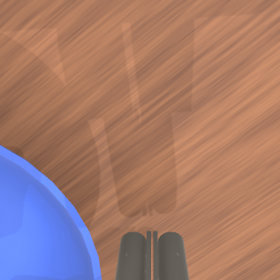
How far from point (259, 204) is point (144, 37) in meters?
0.10

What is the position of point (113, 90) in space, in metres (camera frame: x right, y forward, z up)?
(-0.011, 0.147, 0.022)

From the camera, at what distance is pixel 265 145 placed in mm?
159

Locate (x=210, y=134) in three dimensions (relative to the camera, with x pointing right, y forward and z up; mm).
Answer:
(33, 156, 2)

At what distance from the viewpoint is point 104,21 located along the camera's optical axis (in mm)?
138

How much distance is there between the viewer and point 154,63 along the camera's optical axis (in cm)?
14.4

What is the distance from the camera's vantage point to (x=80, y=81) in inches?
5.73

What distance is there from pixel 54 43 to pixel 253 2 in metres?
0.08

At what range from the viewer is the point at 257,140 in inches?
6.22

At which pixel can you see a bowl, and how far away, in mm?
[1, 228], 164 mm

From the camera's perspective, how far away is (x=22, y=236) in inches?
6.54

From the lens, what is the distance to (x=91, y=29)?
13.9 centimetres

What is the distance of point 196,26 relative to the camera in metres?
0.14
